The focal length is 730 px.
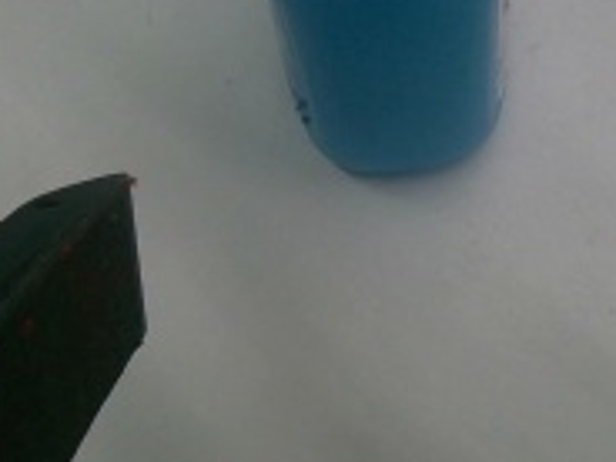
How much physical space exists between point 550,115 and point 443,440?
0.08m

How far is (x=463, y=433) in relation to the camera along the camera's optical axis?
15.0cm

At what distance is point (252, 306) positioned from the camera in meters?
0.17

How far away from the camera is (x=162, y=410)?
0.17 metres

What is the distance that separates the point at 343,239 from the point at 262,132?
3.7 cm

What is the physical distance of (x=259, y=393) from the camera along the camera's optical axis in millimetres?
164

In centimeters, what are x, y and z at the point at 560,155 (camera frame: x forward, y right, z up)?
(16.7, 6.0, 1.8)

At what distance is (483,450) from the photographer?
0.486 feet

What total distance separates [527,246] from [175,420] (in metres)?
0.09

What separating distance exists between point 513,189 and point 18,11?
0.16m

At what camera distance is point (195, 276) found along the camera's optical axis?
178 mm

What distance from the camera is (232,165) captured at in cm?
18.7

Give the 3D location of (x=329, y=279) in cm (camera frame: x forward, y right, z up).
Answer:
(16.9, 0.5, -1.1)

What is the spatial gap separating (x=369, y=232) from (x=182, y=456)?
2.47 inches

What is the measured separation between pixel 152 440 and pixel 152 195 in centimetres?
5.9

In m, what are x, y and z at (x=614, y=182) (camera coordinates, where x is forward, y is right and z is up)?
(0.161, 0.071, 0.011)

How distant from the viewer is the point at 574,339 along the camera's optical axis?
0.495 ft

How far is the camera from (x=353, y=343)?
163 mm
